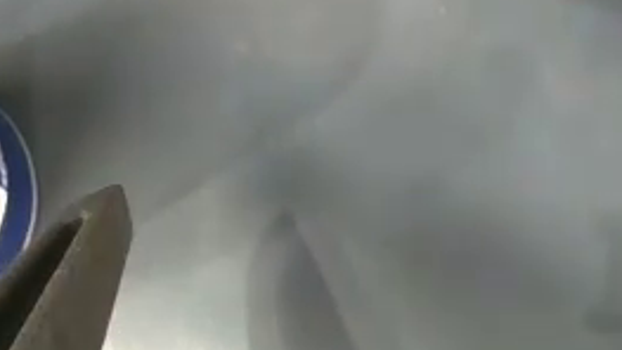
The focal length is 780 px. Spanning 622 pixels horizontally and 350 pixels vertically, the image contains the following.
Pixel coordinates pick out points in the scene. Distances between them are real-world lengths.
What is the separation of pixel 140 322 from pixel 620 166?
114 mm

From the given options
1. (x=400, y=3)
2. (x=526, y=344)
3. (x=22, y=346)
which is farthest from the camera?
(x=400, y=3)

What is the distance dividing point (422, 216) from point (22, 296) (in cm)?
9.9

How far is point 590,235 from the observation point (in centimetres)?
16.9

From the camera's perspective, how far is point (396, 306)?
0.550 feet

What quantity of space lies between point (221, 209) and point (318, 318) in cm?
3.4

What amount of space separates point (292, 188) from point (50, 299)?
0.303 ft

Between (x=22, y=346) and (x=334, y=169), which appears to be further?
(x=334, y=169)

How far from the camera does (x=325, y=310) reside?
169mm

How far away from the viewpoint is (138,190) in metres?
0.185

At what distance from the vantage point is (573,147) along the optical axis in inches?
6.97

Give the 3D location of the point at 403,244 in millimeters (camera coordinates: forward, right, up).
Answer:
(173, 21, -16)

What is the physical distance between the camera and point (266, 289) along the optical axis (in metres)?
0.172

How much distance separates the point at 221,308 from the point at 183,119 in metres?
0.048

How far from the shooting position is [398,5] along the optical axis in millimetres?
196

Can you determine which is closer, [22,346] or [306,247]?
[22,346]

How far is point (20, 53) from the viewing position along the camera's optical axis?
20.4 cm

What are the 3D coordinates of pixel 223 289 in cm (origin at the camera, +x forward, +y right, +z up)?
(17.3, -1.9, -2.6)

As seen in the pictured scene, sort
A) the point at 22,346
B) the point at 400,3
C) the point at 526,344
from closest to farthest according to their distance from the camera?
the point at 22,346 < the point at 526,344 < the point at 400,3

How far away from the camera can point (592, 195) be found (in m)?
0.172

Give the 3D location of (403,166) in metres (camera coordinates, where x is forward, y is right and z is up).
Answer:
(0.180, 0.022, 0.002)

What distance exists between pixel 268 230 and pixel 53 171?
55 millimetres
